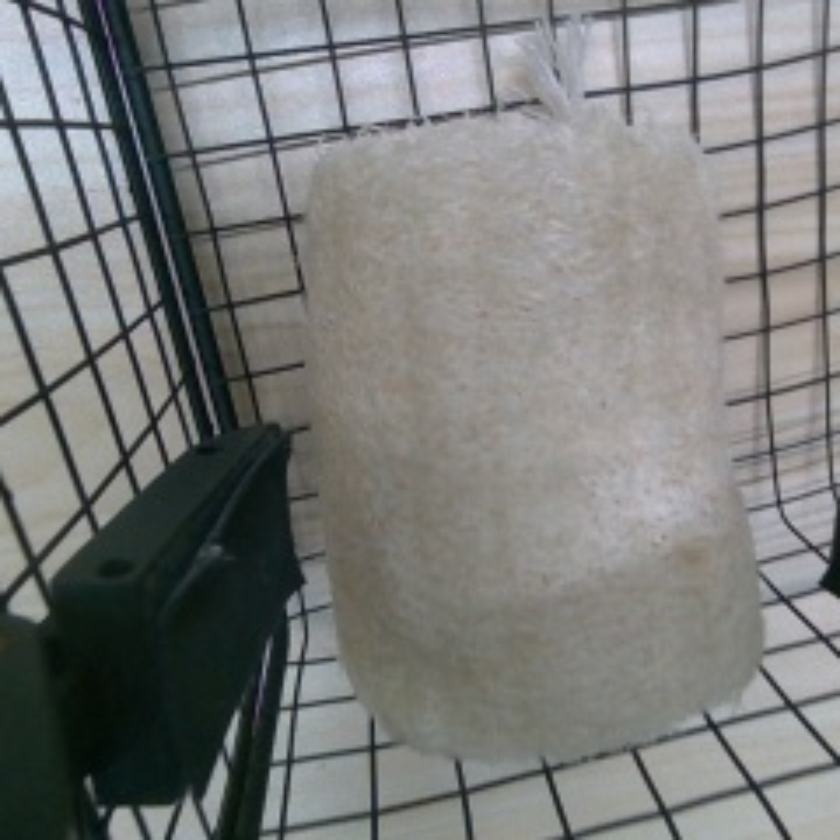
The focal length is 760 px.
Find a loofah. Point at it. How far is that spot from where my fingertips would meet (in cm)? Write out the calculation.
Where the fingertips would meet: at (555, 470), depth ≈ 11.4 cm
Loofah: at (537, 540), depth ≈ 9.0 cm
Forward = object depth - fingertip depth = 9.0 - 11.4 = -2.4 cm
Right of the fingertips ≈ -0.4 cm
Down from the fingertips ≈ 0.7 cm
Total distance = sqrt(forward^2 + right^2 + down^2) = sqrt((-2.4)^2 + (-0.4)^2 + 0.7^2) = 2.5 cm
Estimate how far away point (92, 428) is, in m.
0.142
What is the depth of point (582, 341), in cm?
8.6
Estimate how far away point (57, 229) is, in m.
0.130
